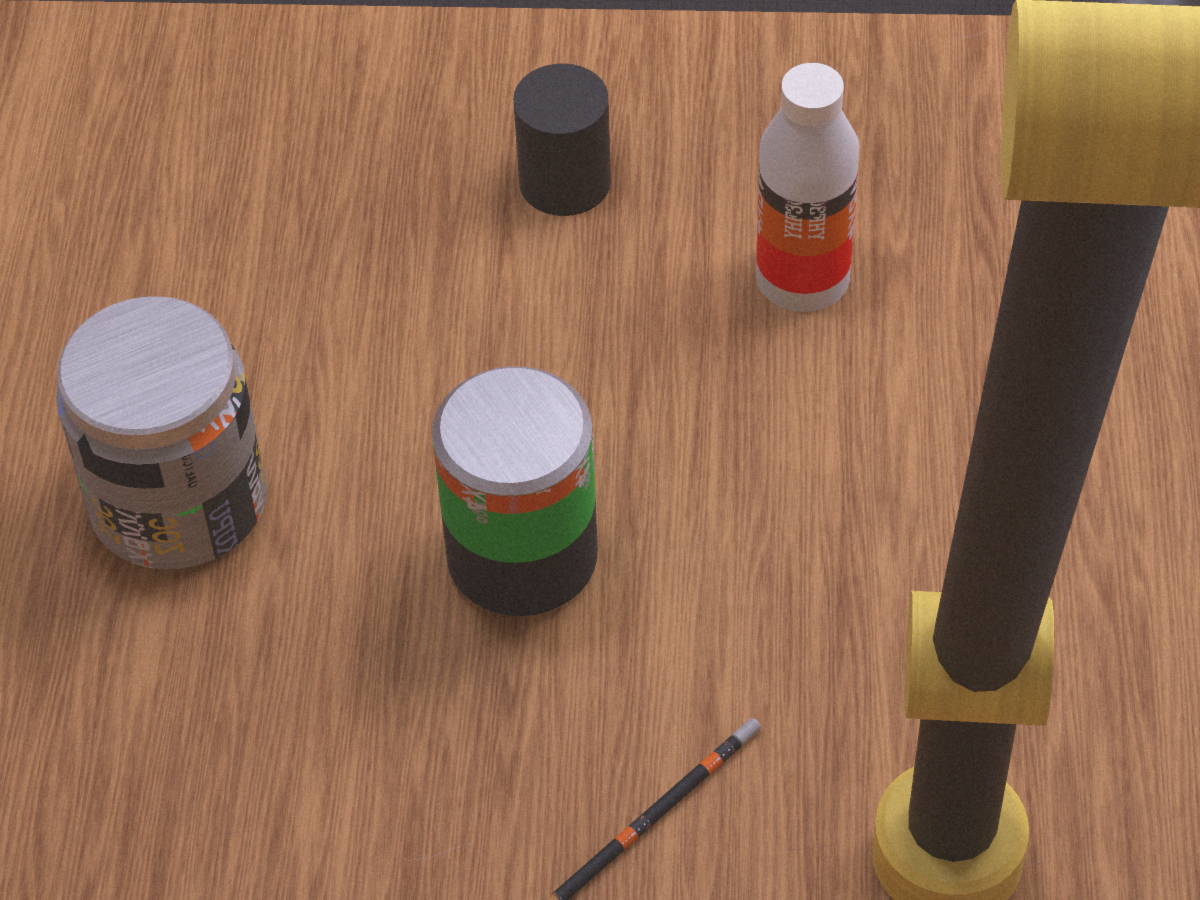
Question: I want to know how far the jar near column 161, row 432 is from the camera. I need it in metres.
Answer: 1.33

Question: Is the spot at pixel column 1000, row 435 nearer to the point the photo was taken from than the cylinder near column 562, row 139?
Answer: yes

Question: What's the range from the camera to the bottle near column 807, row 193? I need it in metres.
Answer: 1.43

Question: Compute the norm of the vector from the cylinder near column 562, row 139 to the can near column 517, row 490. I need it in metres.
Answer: 0.26

